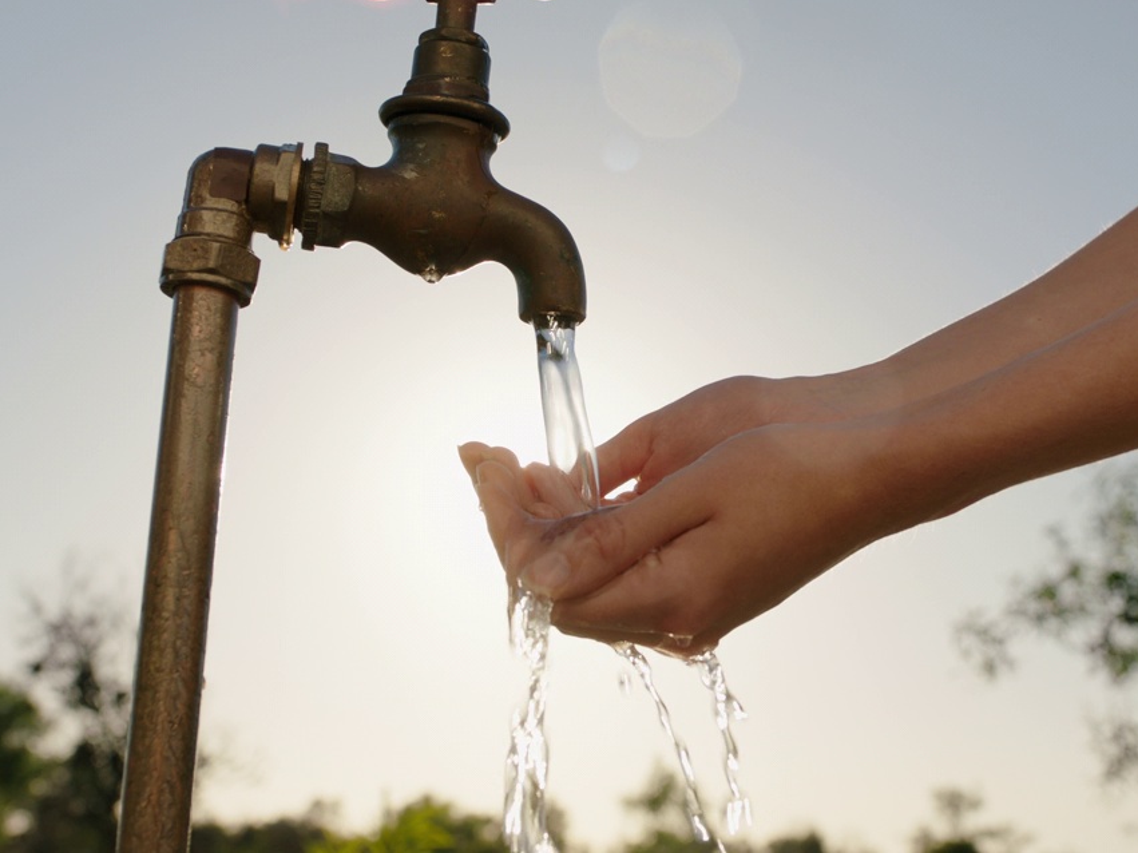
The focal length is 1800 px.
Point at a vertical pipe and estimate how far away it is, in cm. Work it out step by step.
Pixel: (178, 572)
Endpoints: (153, 850), (209, 285)
Span in the image = sqrt((209 - 153)**2 + (850 - 285)**2) = 568 px
True span ~ 20.6 cm
Distance = focal length * true span / span in the image = 1800 * 20.6 / 568 = 65.3 cm
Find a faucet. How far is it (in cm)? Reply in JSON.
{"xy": [219, 284], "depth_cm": 68.8}
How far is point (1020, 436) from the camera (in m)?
0.559
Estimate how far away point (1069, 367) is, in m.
0.552
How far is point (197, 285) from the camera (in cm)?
68.6
